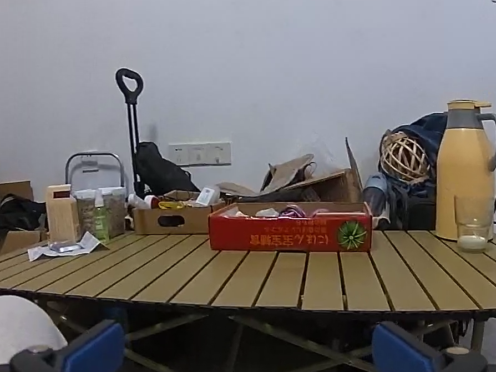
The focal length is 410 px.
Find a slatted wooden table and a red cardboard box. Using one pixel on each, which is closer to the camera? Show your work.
Slatted wooden table: at (303, 277), depth ≈ 65.5 cm
Red cardboard box: at (290, 232), depth ≈ 81.2 cm
Compare the depths: 65.5 < 81.2
Closer to the camera: slatted wooden table
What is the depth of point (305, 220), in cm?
79.9
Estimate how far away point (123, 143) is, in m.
1.687
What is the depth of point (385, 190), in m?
1.164
